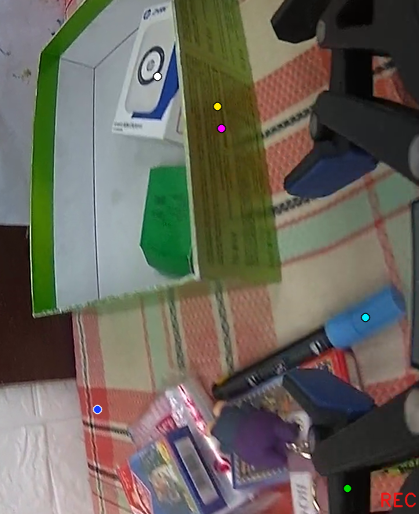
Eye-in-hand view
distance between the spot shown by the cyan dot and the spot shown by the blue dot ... 31 centimeters
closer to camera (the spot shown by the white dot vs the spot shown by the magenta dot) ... the spot shown by the magenta dot
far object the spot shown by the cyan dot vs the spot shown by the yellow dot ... the spot shown by the yellow dot
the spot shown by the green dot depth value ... 9 centimeters
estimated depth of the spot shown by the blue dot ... 41 centimeters
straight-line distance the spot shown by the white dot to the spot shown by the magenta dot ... 9 centimeters
